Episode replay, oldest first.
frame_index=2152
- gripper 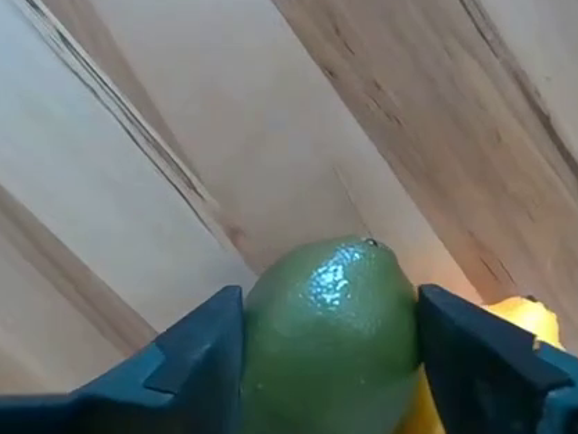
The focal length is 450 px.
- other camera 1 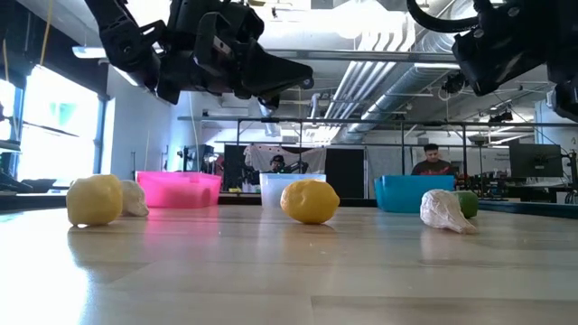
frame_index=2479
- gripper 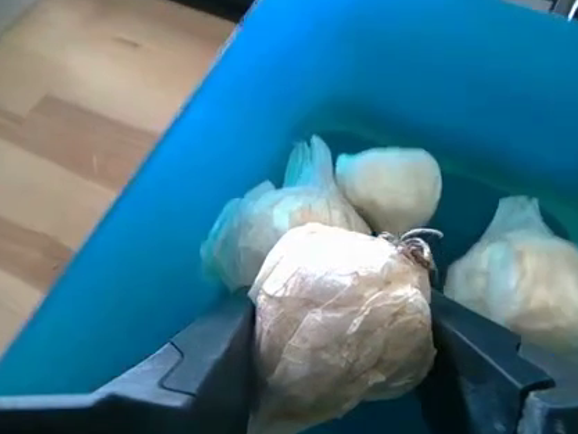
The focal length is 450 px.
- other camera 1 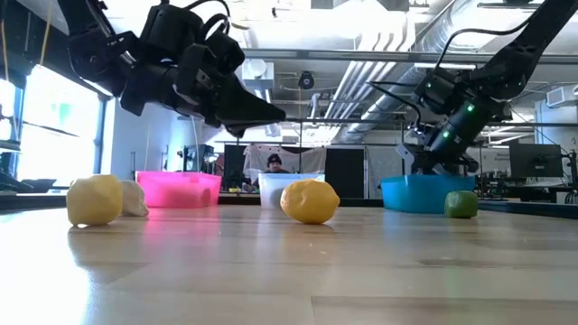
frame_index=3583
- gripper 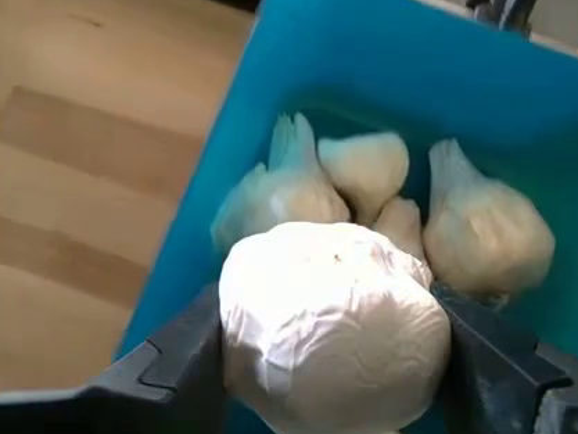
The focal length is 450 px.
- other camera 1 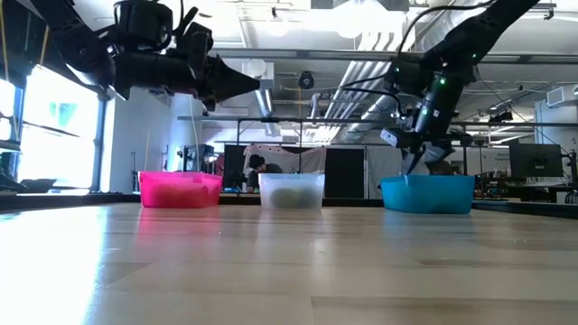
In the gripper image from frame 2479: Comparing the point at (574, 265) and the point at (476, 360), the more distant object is the point at (574, 265).
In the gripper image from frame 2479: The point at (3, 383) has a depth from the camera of 8.3cm.
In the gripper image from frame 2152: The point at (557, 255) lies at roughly 13.5cm from the camera.
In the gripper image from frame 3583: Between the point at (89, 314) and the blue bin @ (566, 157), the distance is 18.9cm.
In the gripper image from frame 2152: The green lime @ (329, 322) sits 9.4cm from the camera.
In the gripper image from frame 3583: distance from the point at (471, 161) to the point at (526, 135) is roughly 2.3cm
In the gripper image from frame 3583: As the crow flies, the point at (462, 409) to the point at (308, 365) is 3.0cm.
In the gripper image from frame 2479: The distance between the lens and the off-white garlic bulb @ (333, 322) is 8.5cm.
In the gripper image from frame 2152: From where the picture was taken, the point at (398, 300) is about 10.1cm away.
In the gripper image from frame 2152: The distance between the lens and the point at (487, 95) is 11.7cm.
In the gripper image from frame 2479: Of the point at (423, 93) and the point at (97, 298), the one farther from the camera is the point at (423, 93).
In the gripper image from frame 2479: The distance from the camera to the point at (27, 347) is 8.7cm.
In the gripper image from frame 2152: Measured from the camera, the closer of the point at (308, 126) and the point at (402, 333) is the point at (402, 333).
